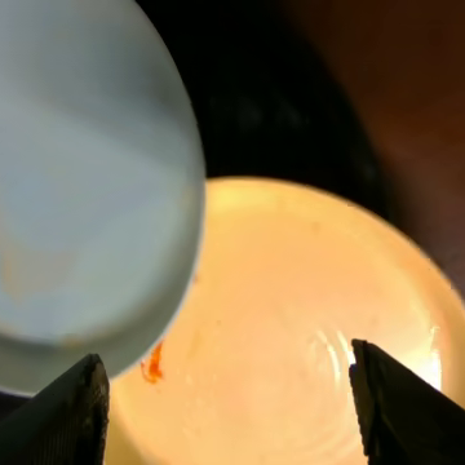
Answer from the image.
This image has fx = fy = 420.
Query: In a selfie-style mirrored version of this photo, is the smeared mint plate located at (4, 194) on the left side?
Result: no
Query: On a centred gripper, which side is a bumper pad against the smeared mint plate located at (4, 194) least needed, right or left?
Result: right
